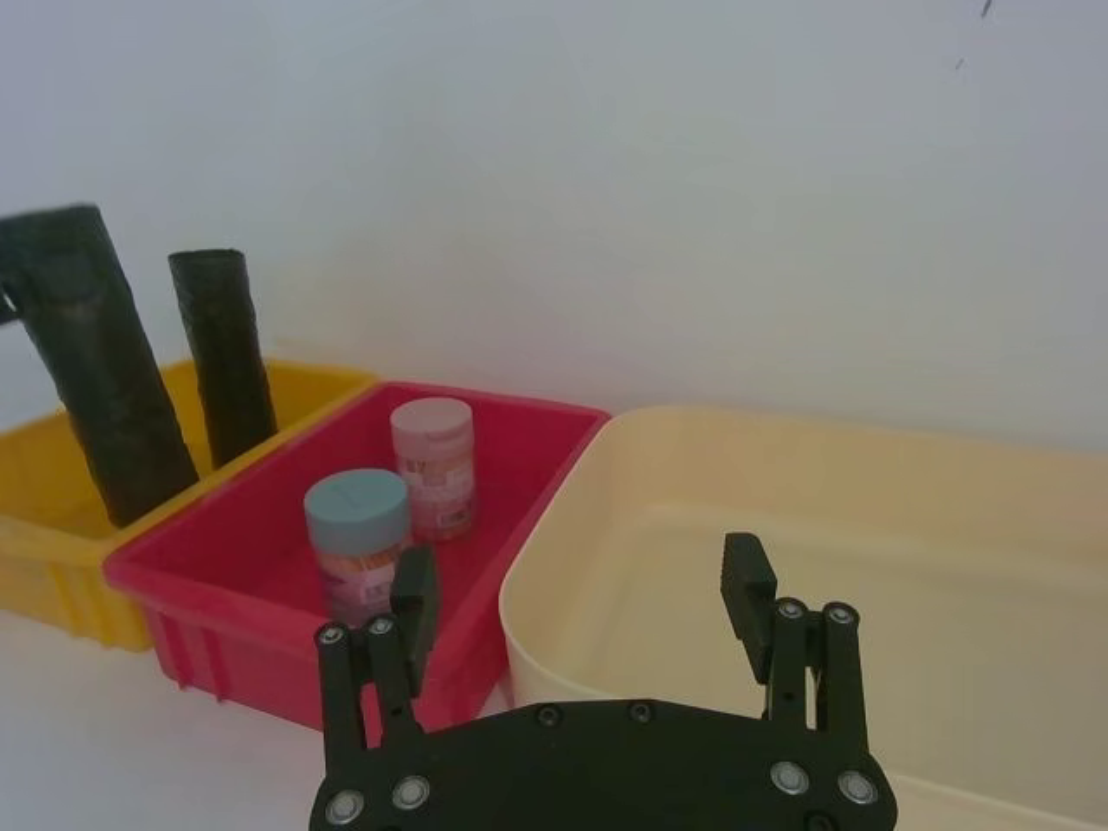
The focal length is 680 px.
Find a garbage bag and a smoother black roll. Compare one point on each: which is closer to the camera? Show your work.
Garbage bag: at (97, 380), depth ≈ 34.0 cm
Smoother black roll: at (225, 357), depth ≈ 43.8 cm
Compare the depths: 34.0 < 43.8
Closer: garbage bag
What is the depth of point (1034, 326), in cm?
38.7
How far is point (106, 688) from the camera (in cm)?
32.1
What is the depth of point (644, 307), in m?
0.468
